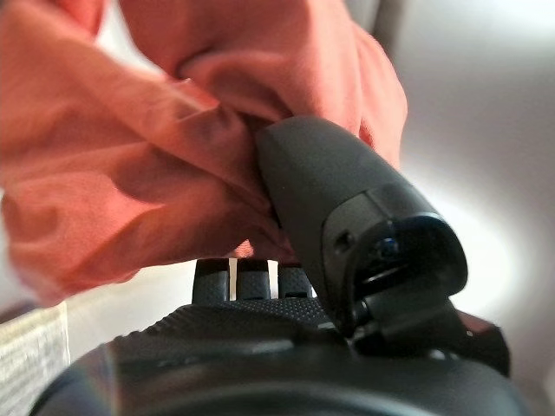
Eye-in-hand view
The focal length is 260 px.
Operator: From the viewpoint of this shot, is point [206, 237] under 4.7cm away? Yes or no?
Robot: No
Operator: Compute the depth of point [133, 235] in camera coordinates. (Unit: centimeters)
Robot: 9.4cm
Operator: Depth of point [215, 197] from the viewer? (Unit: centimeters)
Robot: 9.2cm
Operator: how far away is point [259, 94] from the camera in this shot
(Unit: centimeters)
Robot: 8.2cm
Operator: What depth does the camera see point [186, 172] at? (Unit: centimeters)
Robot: 9.4cm
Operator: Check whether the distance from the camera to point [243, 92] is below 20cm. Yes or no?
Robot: Yes
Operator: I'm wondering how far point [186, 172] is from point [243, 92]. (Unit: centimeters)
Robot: 3.4cm
